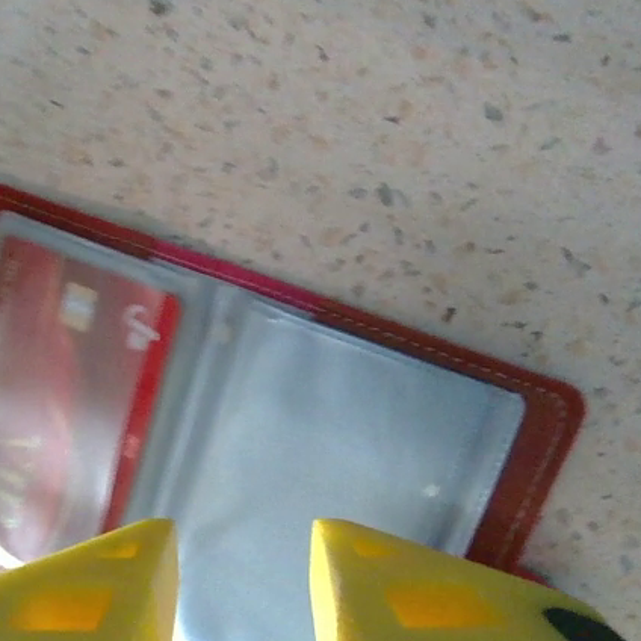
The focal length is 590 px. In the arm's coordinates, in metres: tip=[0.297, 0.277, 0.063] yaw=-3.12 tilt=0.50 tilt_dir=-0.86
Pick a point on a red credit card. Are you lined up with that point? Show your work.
Red credit card: at (76, 336)
Spot straight below the gripper: (306, 466)
Gap right in the picture ≈ -0.057 m
Gap up in the picture ≈ 0.028 m
Picture right, in the arm's axes = (cos(yaw), sin(yaw)) = (cos(-3.12), sin(-3.12)) = (-1.000, -0.022)
Picture up, in the arm's axes = (-sin(yaw), cos(yaw)) = (0.022, -1.000)
Move = gap right × picture right + gap up × picture up = -0.057 × (-1.000, -0.022) + 0.028 × (0.022, -1.000) = (0.058, -0.027) m
Goal = tip + move = (0.297, 0.277) + (0.058, -0.027) = (0.355, 0.250) m
Distance to move = √(0.058² + (-0.027)²) = 0.064 m
Lined up (within 0.02 m)? 0.064 ≥ 0.02, so no
